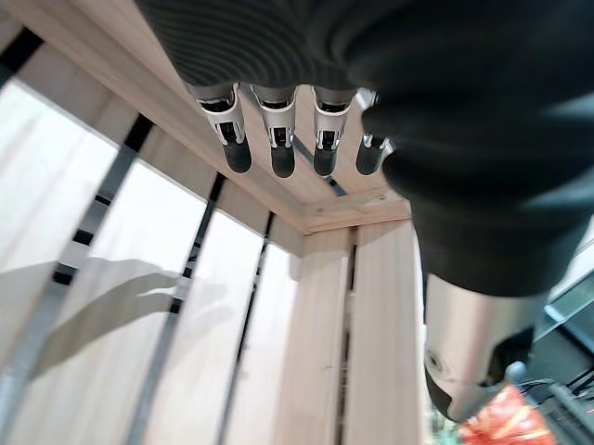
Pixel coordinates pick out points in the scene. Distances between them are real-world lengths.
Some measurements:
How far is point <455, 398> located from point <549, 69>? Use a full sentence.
In the real scene, point <455, 398> and point <549, 69> are separated by 8 centimeters, point to point.

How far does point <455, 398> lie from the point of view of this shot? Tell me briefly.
From the lens, point <455, 398> is about 8 centimeters away.

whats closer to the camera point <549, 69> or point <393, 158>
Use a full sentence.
Point <549, 69> and point <393, 158> differ in depth, and the closer of them is point <549, 69>.

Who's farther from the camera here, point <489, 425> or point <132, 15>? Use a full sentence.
Comparing point <132, 15> and point <489, 425>, the more distant object is point <489, 425>.

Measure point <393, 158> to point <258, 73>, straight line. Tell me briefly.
The distance separating point <393, 158> and point <258, 73> is roughly 4 centimeters.

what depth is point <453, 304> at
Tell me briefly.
Measured from the camera, point <453, 304> is 6 centimeters away.

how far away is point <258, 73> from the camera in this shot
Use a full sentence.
The estimated depth of point <258, 73> from the camera is 7 centimeters.

